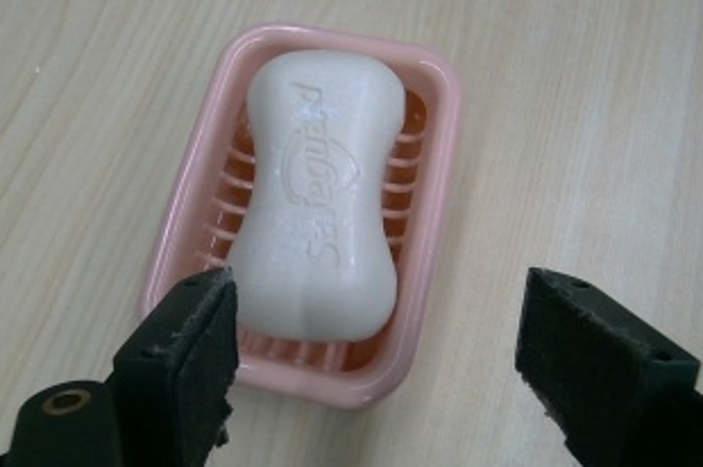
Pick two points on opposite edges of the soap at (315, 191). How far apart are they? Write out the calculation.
Real span ≈ 8.8 cm
Edges: (308, 341), (322, 51)
Span in the image = √((322 − 308)² + (341 − 51)²) = 290 px
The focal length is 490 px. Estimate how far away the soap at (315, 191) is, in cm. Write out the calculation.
Distance from the camera = focal length × real span / span in the image = 490 × 8.8 / 290 = 14.9 cm
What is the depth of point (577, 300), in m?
0.085
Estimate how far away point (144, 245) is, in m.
0.186
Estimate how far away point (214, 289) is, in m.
0.090
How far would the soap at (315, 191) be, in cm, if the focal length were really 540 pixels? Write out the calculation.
Distance from the camera = focal length × real span / span in the image = 540 × 8.8 / 290 = 16.4 cm
